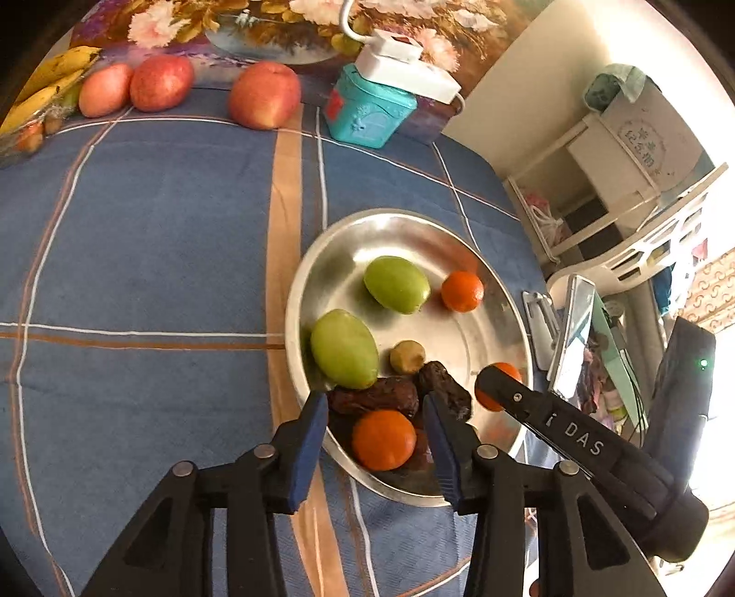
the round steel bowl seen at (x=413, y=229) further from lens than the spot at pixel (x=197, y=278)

Yes.

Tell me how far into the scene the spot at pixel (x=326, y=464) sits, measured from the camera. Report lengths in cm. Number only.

16.1

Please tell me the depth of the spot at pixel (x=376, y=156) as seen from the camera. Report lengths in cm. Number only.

29.4

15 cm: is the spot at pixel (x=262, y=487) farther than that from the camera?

No.

